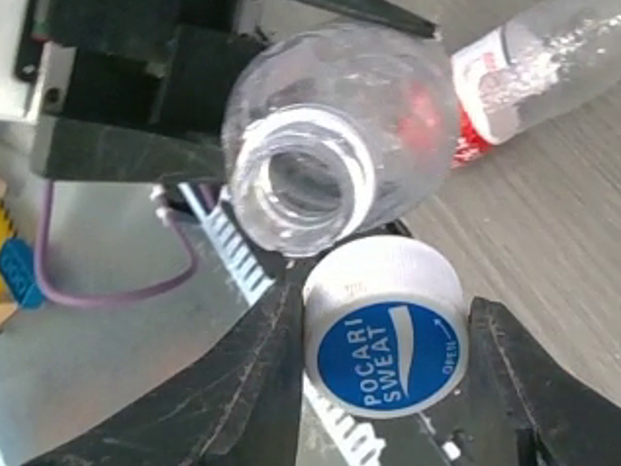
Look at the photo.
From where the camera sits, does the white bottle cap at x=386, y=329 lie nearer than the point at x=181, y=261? Yep
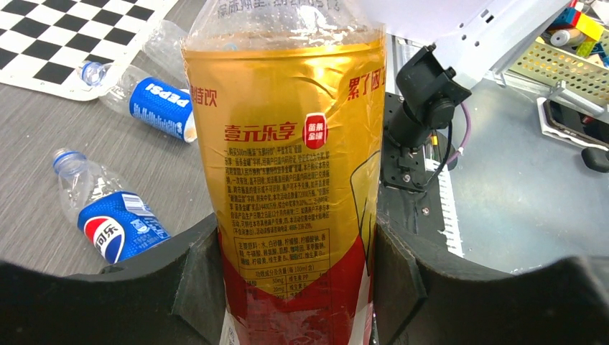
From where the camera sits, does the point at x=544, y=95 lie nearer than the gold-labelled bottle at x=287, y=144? Nope
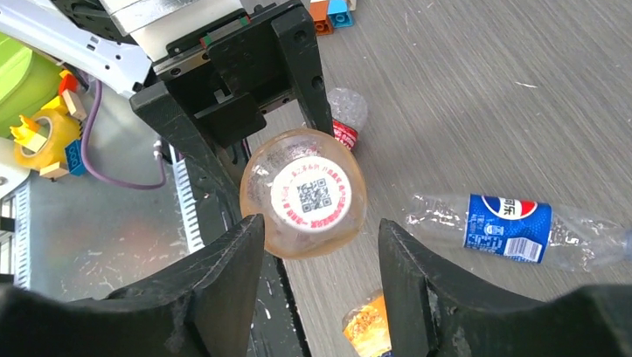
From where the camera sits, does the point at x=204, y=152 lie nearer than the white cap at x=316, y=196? Nope
